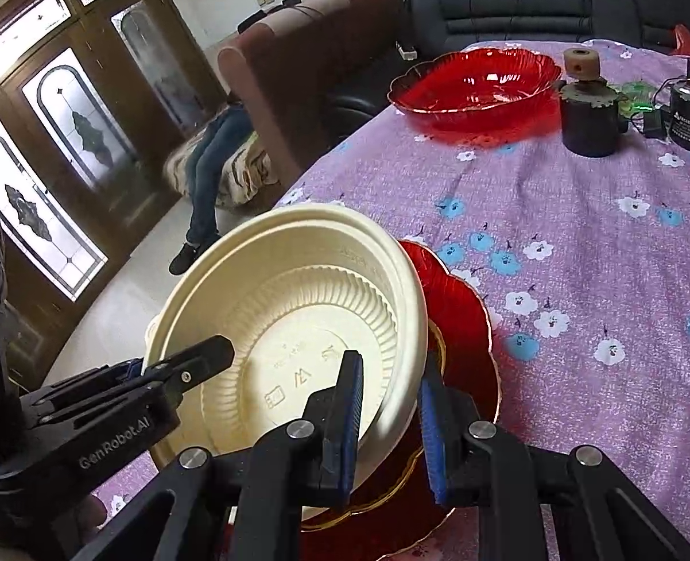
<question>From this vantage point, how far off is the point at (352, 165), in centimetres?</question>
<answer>35.6 centimetres.</answer>
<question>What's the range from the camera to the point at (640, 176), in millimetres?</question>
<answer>205 millimetres.</answer>
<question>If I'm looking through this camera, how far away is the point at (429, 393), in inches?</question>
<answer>3.7 inches.</answer>
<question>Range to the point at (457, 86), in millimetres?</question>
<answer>395 millimetres.</answer>
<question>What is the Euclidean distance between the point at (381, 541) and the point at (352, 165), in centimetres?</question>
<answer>33.0 centimetres.</answer>
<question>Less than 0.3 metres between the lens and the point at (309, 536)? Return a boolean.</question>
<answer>True</answer>
